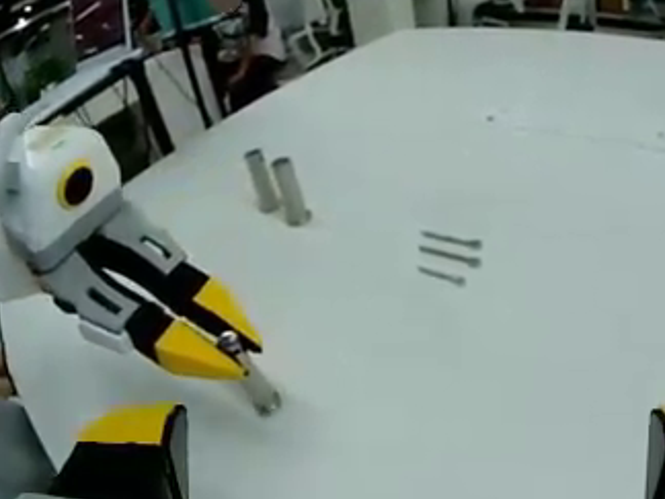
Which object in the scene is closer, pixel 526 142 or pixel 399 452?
pixel 399 452

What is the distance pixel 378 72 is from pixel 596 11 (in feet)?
14.963

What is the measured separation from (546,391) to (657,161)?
1.014 feet

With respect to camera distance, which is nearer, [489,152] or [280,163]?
[280,163]

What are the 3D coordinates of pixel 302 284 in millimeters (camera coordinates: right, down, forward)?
(-24, 28, 350)

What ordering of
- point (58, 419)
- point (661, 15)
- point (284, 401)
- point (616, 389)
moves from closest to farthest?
point (616, 389)
point (284, 401)
point (58, 419)
point (661, 15)

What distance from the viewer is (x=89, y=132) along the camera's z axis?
8.20 inches

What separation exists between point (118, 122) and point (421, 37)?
1633 millimetres

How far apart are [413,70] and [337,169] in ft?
1.246

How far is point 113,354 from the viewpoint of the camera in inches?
13.26

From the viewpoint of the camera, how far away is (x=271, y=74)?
8.090 ft

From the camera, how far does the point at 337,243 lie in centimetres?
38.2

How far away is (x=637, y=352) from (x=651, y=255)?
9.8 cm

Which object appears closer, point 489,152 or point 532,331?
point 532,331

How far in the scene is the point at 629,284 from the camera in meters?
0.256

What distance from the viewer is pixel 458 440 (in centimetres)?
21.3

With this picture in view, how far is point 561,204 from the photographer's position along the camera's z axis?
344mm

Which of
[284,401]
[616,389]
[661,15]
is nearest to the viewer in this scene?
[616,389]

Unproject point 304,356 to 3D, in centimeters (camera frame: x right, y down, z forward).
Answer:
(-2.0, 7.2, 29.0)

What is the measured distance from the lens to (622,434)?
180mm

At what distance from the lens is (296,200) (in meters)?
0.409

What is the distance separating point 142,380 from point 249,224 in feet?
0.651

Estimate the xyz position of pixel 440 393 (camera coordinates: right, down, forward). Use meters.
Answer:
(0.061, 0.085, 0.240)
